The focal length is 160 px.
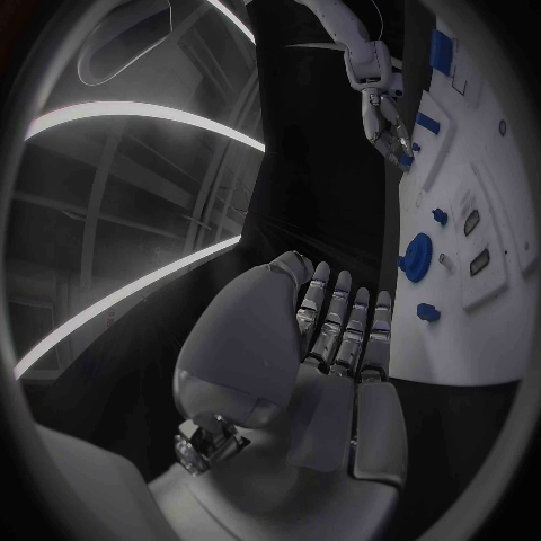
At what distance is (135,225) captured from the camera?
1.468 meters

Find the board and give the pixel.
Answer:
(495, 327)
